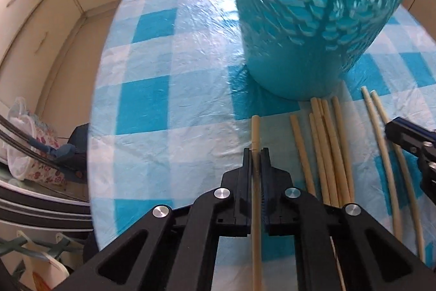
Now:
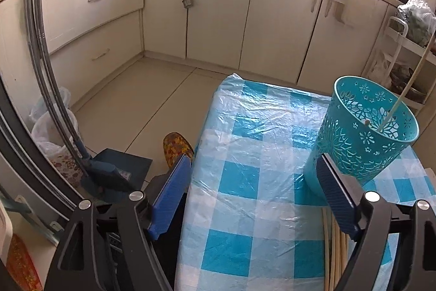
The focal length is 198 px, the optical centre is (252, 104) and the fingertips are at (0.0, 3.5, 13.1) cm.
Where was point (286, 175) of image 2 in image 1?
[214, 74]
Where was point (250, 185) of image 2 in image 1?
[156, 108]
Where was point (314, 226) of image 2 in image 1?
[281, 154]
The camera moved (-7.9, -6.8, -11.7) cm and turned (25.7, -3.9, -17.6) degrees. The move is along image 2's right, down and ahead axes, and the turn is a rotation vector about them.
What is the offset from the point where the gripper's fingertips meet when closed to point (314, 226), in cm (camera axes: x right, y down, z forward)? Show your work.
Match in image 1: (281, 154)
Lens distortion: too large to triangulate
Depth ≈ 22.9 cm
Right of the camera ≈ 8.8 cm
Down from the camera ≈ 17.2 cm
Offset = (right, down, depth) - fingertips = (8.8, 17.2, 22.9) - (0.0, 3.5, 13.1) = (8.8, 13.7, 9.8) cm
Between the fingers? no
